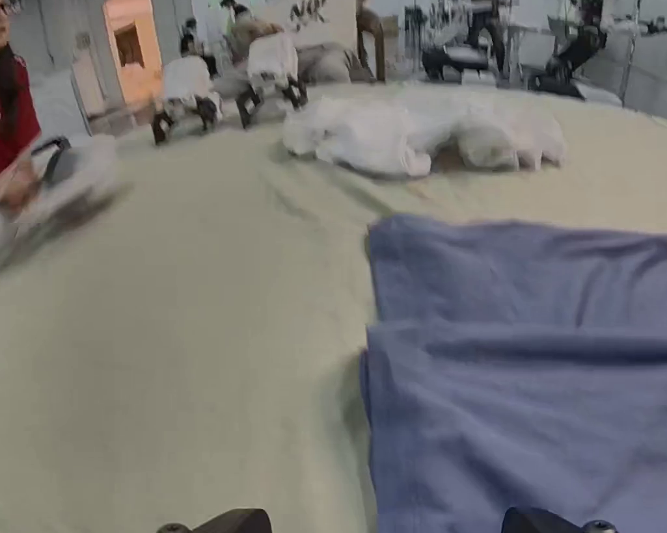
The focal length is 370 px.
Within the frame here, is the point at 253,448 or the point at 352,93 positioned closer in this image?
the point at 253,448

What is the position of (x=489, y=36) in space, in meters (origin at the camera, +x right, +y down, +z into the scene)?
(1.594, -2.710, 3.491)

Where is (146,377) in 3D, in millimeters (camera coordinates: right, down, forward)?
(-137, 73, 239)

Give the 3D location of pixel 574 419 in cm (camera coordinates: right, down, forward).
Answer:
(13.2, 7.9, 16.0)

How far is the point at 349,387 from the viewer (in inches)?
8.29

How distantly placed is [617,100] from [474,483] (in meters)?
3.099

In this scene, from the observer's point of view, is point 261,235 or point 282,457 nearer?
point 282,457

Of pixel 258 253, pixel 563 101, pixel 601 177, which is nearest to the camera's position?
pixel 258 253

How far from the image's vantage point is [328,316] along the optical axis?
0.858ft

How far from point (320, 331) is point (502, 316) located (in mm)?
126

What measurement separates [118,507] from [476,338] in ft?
0.793

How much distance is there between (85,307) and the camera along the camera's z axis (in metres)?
0.323

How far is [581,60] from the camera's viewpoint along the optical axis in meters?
2.066

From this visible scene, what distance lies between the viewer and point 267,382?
22.2cm

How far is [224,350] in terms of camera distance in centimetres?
24.9

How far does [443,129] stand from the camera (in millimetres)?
433

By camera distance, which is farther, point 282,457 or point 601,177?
point 601,177

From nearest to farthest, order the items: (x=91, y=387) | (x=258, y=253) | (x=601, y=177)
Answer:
(x=91, y=387)
(x=258, y=253)
(x=601, y=177)

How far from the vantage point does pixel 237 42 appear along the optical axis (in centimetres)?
137.7

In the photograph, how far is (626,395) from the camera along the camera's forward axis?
0.165 m

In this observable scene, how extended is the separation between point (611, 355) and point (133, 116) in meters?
6.053

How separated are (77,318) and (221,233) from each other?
0.170 meters

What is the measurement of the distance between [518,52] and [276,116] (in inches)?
158.37
